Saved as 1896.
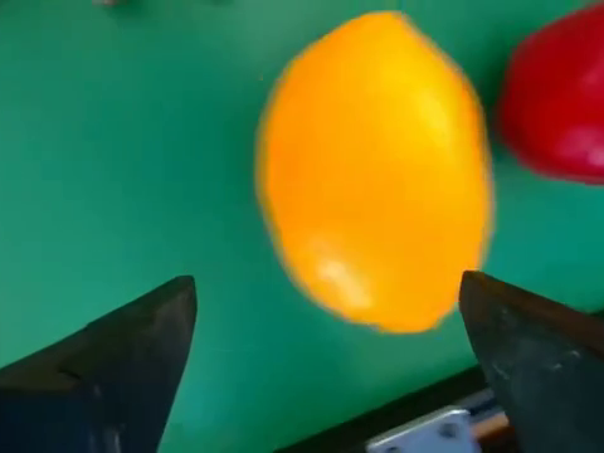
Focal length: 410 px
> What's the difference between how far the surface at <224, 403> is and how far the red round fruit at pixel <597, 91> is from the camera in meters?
Approximately 0.059 meters.
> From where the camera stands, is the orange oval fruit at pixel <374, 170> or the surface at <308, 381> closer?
The orange oval fruit at pixel <374, 170>.
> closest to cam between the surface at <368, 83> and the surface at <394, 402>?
The surface at <368, 83>.
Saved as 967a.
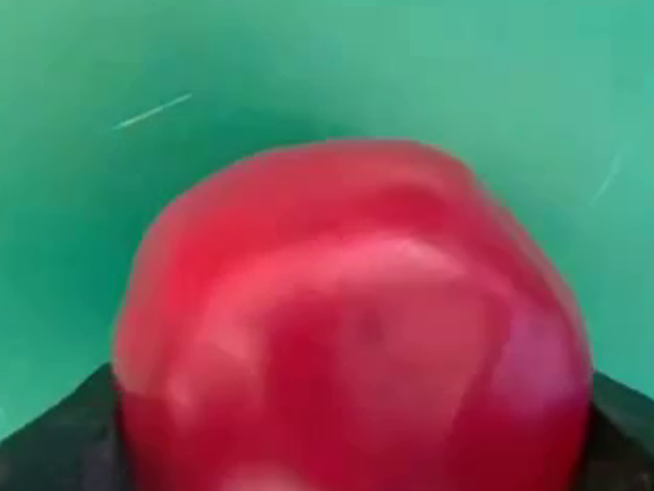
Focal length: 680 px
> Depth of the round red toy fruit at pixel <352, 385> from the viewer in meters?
Approximately 0.073 meters.
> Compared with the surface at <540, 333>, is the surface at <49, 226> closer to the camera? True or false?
False.
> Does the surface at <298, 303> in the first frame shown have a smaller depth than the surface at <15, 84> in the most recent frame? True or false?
False.
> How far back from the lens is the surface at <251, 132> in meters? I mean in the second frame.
Approximately 0.122 meters.
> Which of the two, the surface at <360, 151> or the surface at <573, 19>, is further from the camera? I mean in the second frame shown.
The surface at <573, 19>.
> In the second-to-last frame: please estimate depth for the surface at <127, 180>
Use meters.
Approximately 0.163 meters.
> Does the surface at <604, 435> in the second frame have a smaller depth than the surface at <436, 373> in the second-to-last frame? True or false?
True.
